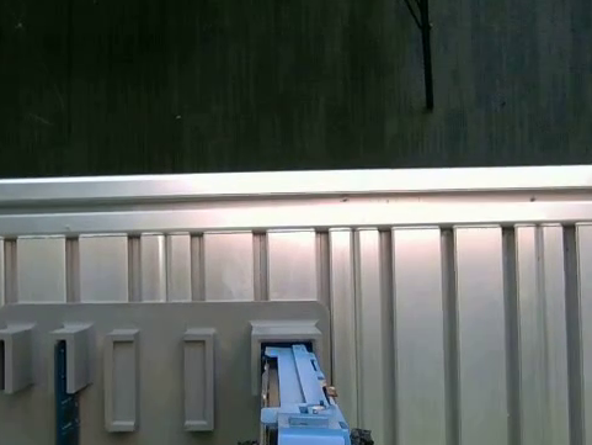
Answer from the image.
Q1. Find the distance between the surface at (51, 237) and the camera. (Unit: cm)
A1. Estimated at 29.9 centimetres.

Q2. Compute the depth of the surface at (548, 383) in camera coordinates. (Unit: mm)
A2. Roughly 312 millimetres.

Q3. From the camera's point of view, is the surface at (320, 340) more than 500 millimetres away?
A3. no

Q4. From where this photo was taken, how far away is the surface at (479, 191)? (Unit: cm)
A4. 32.0 centimetres.

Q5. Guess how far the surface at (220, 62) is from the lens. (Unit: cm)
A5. It's about 114.6 centimetres away.

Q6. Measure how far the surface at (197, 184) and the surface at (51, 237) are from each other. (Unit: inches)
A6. Somewhere around 3.9 inches.

